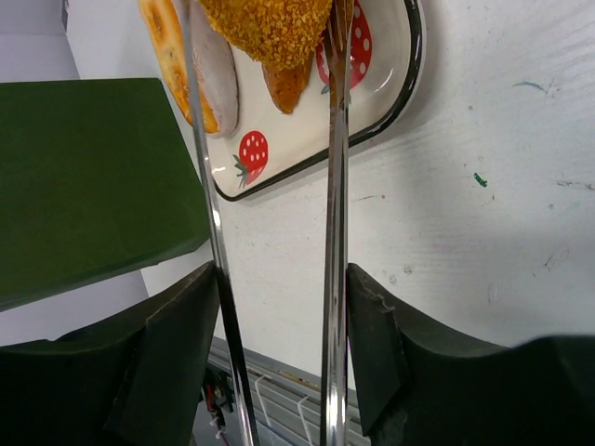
The oval bun at x=265, y=28 lies at roughly 17.7 centimeters from the camera.
Comparing how far pixel x=303, y=19 and pixel x=367, y=291 are from the camera, the farther is pixel x=303, y=19.
Comparing pixel x=309, y=221 and pixel x=72, y=45, the more distant object is pixel x=72, y=45.
